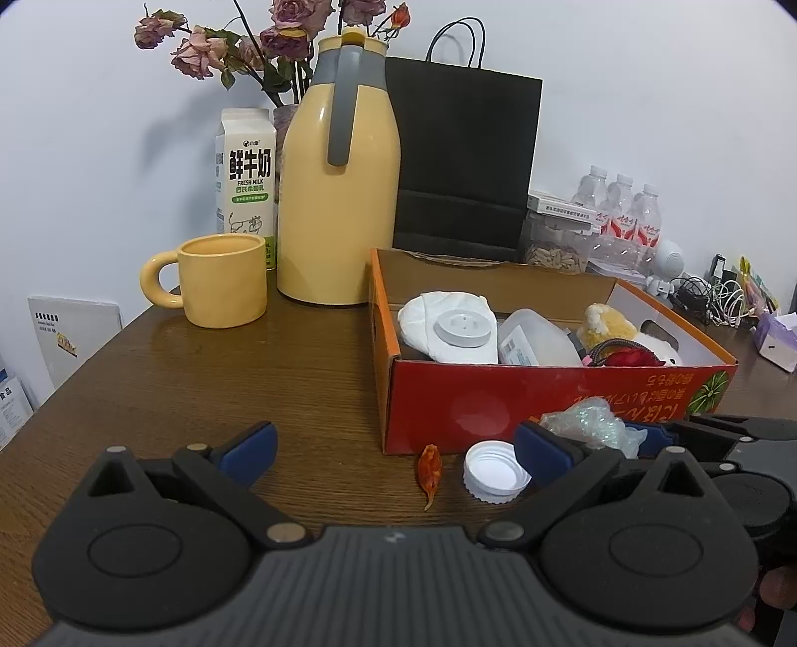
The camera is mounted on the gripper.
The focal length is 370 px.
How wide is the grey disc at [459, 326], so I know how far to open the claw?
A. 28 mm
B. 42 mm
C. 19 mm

B.

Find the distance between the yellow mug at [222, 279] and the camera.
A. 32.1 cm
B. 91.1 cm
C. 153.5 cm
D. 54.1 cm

A.

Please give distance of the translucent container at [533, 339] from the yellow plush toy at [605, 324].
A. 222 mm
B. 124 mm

B.

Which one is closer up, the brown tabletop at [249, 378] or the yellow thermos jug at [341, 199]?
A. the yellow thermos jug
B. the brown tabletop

B.

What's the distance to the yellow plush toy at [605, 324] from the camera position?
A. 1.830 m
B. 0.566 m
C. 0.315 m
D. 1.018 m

C.

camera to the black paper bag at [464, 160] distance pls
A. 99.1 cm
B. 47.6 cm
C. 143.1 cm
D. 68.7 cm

B.

